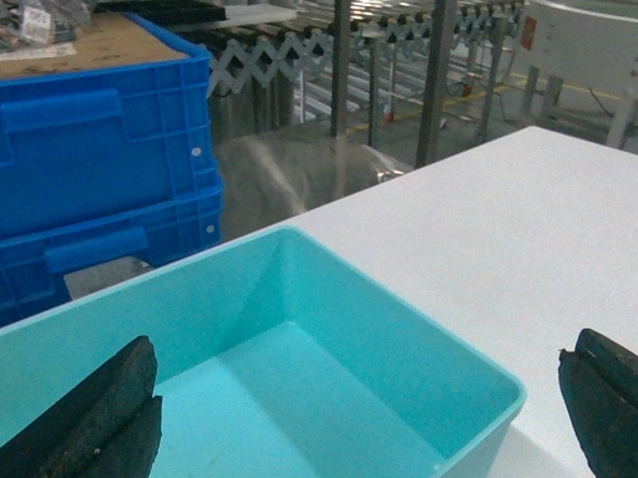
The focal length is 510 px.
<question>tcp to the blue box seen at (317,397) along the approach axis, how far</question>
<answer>Roughly 198 millimetres.</answer>
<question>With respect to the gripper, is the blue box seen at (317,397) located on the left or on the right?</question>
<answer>left</answer>
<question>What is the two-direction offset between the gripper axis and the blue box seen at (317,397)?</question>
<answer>Left: 12 millimetres and down: 244 millimetres.</answer>
